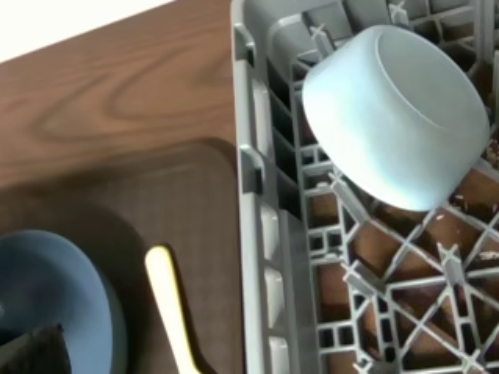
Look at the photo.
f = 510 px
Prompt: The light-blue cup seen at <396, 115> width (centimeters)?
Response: I'd say 10.2 centimeters.

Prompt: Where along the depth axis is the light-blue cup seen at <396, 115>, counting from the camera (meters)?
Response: That's 0.282 meters.

